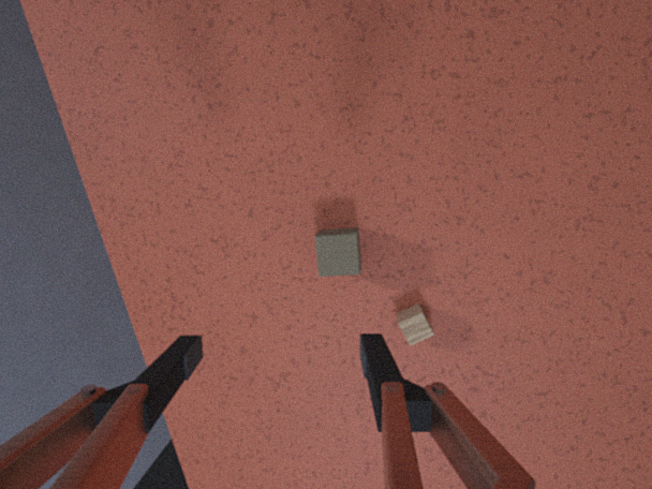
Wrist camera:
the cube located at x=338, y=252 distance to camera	268 millimetres.
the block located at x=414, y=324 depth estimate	282 millimetres.
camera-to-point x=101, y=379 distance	665 millimetres.
